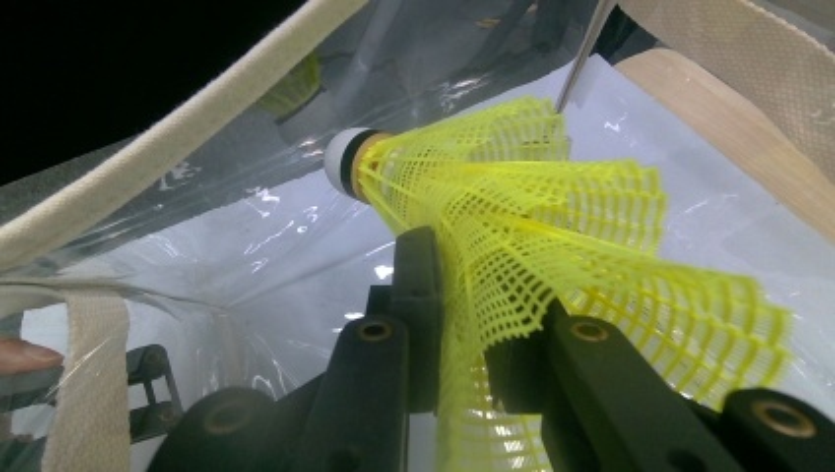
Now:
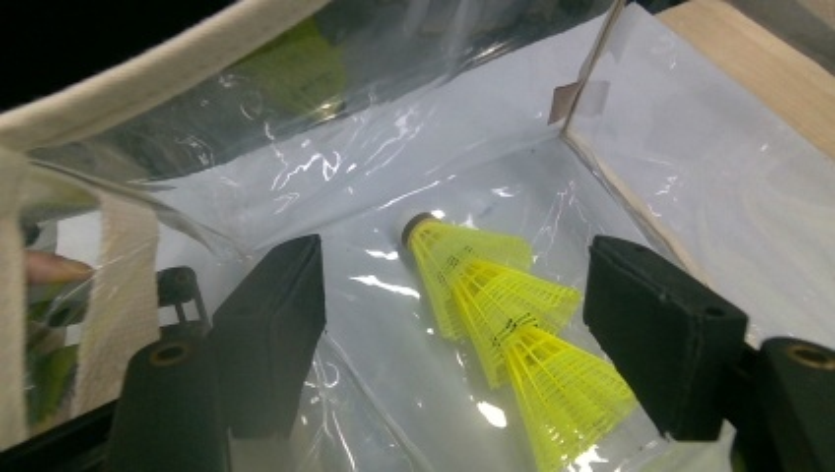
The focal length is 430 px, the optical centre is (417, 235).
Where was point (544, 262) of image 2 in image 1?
hidden
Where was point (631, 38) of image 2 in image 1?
[594, 89]
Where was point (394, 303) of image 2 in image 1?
hidden
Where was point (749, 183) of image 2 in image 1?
[711, 228]
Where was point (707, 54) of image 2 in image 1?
[666, 102]
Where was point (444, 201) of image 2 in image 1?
hidden
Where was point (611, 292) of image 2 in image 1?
on the gripper
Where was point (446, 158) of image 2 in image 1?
hidden
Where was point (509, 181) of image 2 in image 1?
hidden
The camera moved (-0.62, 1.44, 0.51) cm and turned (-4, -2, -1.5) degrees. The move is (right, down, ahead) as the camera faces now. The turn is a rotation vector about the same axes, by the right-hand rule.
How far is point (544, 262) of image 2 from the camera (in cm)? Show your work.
Match in image 1: hidden, so can't triangulate
Depth by eye ≈ 26.3 cm
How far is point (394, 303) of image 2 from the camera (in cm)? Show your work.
Match in image 1: hidden, so can't triangulate
Depth by eye ≈ 25.6 cm
